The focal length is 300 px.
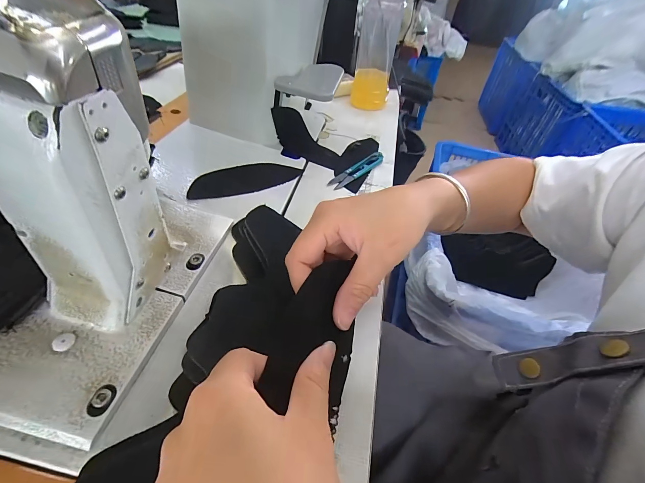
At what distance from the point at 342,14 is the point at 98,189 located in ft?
2.268

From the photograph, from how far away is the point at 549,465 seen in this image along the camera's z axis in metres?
0.197

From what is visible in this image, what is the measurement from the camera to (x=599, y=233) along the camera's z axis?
24.4cm

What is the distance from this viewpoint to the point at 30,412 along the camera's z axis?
6.58 inches

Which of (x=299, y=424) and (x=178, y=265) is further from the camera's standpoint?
(x=178, y=265)

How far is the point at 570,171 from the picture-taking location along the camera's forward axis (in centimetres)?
26.7

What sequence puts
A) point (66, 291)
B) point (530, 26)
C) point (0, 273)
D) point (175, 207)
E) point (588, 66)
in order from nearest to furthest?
point (0, 273) < point (66, 291) < point (175, 207) < point (588, 66) < point (530, 26)

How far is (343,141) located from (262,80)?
0.143m

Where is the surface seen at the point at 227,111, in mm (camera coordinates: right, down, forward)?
(-135, -185, 423)

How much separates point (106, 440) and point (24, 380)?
6.2 cm

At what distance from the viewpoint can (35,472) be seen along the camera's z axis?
0.528 feet

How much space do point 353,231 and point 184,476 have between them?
0.143m

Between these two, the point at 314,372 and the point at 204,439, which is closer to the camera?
the point at 204,439

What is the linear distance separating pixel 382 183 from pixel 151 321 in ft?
0.974

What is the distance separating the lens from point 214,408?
4.39 inches

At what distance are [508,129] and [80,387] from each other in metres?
2.536

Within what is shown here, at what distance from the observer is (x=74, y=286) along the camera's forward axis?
193 mm

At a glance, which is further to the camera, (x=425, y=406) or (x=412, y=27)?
(x=412, y=27)

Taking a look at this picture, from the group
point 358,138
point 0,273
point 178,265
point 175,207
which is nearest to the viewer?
point 0,273

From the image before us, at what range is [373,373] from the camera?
8.68 inches

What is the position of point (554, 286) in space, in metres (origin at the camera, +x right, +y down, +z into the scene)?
(0.546, 0.106, 0.699)

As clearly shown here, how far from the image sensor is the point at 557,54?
5.384 ft

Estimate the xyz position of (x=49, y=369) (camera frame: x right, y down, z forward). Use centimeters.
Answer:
(-16.6, 7.8, 18.1)
